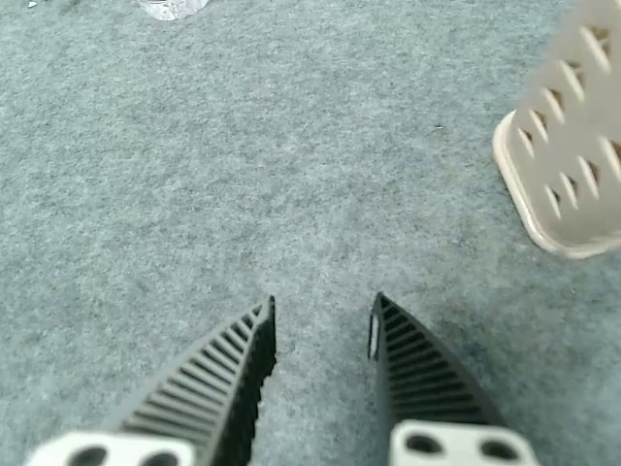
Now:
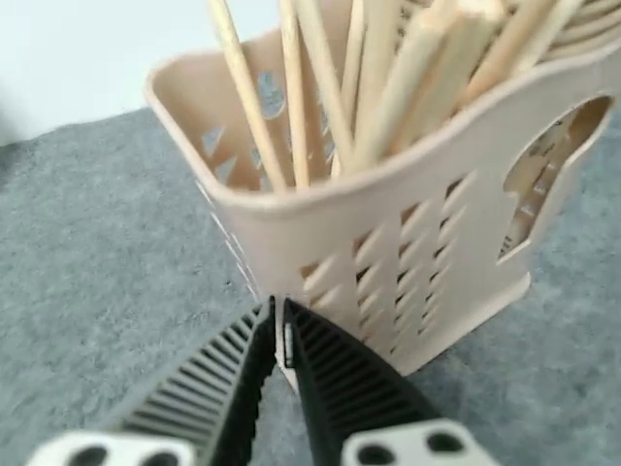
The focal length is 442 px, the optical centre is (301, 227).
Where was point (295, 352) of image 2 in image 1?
on the gripper
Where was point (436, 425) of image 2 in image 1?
on the gripper
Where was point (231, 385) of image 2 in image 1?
on the gripper
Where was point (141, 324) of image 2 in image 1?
[333, 145]
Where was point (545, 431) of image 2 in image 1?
out of view
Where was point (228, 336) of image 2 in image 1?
on the gripper
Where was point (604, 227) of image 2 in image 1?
out of view
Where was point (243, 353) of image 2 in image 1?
on the gripper
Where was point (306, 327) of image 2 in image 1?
on the gripper
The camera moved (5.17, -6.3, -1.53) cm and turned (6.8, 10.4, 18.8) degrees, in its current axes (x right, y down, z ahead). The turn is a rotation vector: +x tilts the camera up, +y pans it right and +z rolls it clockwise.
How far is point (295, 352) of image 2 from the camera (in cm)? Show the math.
Same point in image 1: it moves with the camera, so can't triangulate
Depth by eye ≈ 10.8 cm
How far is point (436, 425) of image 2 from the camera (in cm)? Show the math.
Same point in image 1: it moves with the camera, so can't triangulate
Depth by eye ≈ 7.6 cm
